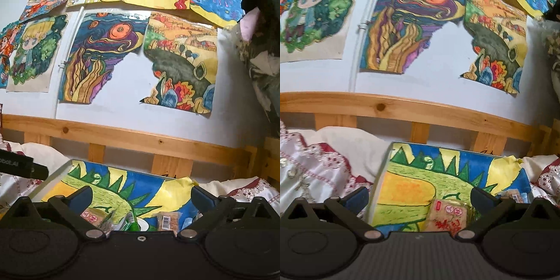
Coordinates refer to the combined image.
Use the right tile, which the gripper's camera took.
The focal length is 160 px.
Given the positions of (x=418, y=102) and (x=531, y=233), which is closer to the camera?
(x=531, y=233)

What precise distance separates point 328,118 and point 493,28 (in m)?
0.560

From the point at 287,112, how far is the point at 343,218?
0.439m

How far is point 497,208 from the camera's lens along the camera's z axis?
0.077 meters

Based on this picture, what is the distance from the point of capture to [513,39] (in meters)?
0.397

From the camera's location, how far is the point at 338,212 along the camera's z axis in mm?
74

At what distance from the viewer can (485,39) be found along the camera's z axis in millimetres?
396

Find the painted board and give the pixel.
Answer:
[410,189]

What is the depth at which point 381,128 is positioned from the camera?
1.309 ft

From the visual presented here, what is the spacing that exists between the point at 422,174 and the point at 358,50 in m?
0.369

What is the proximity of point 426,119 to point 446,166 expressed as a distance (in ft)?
0.418

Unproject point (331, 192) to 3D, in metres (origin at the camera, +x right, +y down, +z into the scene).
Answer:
(-0.162, 0.093, 0.248)

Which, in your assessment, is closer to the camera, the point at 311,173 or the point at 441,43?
the point at 311,173

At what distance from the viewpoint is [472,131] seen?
44.3 cm

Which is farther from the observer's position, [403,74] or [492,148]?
[492,148]

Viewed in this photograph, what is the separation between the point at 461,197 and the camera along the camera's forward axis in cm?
31.8

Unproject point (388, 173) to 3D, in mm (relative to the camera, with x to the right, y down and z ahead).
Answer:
(-71, 75, 348)

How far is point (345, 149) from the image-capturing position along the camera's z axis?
333 mm
